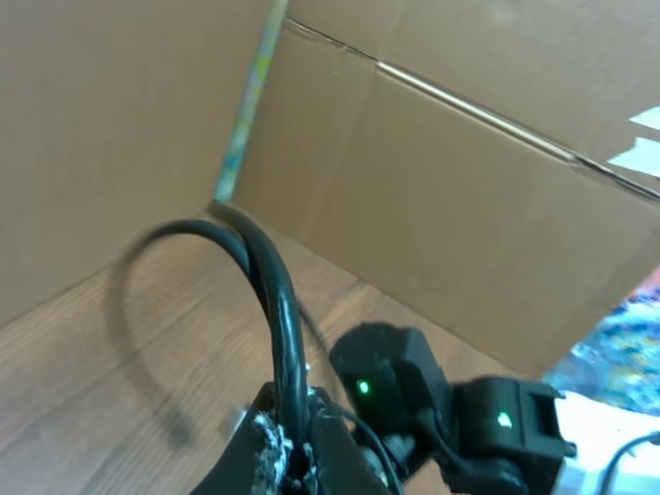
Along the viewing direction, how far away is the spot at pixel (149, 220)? around 33 in
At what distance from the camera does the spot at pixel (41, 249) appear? around 25 in
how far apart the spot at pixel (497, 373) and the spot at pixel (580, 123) around 20 in
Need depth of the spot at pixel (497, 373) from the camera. around 38 in
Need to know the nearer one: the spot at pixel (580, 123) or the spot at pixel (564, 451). the spot at pixel (564, 451)
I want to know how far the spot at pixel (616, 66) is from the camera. around 28 in
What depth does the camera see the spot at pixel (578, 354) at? around 37 in
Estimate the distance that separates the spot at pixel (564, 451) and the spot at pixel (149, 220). around 30 in
